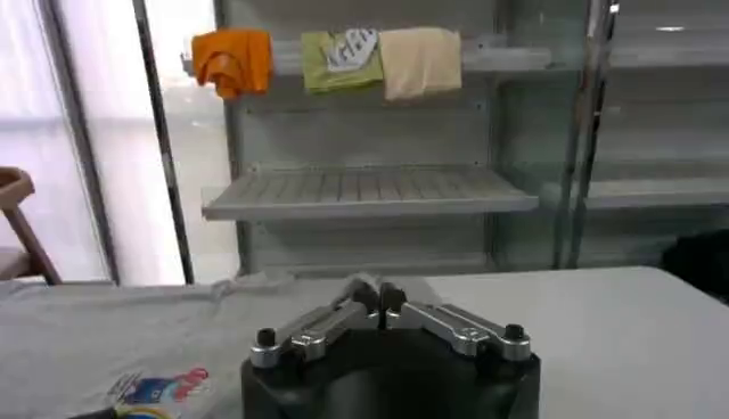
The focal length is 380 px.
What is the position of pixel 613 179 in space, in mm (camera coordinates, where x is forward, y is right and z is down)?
(1198, 783, -119)

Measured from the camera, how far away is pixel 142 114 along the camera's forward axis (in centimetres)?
150.7

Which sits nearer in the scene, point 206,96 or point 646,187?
point 646,187

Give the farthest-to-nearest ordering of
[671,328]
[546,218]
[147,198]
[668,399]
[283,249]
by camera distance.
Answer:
1. [147,198]
2. [283,249]
3. [546,218]
4. [671,328]
5. [668,399]

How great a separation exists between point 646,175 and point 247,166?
1340mm

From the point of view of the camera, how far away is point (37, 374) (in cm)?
33.2

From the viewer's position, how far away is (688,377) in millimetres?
312

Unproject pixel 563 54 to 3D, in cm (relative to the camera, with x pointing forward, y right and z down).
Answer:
(89.8, 46.7, -39.0)

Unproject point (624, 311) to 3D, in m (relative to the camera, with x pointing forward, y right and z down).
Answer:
(0.404, 0.277, 0.102)

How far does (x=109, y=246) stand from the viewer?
168.1 centimetres

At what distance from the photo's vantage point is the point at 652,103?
1313 millimetres

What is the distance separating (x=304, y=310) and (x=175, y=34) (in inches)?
56.27

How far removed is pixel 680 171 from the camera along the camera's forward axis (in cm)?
125.7

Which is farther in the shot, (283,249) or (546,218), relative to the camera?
(283,249)

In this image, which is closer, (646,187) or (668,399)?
(668,399)

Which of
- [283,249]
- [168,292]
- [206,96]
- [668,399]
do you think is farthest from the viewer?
[283,249]

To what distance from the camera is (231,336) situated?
378 mm

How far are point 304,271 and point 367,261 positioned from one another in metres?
0.238

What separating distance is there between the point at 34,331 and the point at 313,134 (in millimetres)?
1023

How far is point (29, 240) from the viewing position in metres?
1.345

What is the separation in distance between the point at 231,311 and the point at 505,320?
298 millimetres

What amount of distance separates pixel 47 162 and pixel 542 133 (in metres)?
1.928

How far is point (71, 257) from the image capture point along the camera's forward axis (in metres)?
1.736
